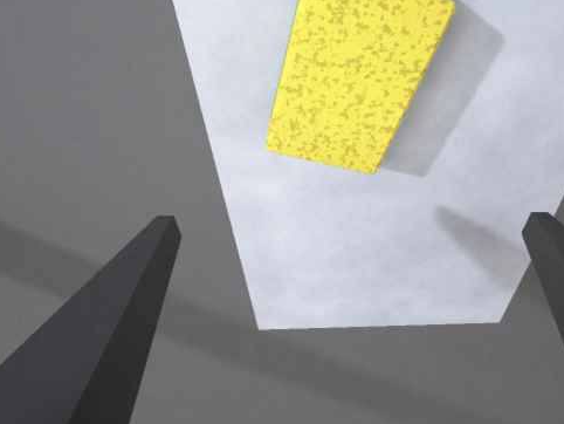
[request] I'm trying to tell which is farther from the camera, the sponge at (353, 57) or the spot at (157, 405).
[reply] the spot at (157, 405)
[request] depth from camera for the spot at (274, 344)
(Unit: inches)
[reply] 15.3 in
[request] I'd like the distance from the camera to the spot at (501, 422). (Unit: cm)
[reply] 52.0 cm
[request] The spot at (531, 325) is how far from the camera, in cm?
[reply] 34.5 cm
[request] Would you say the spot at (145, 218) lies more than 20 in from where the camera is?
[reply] nope
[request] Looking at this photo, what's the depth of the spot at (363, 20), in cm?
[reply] 14.2 cm
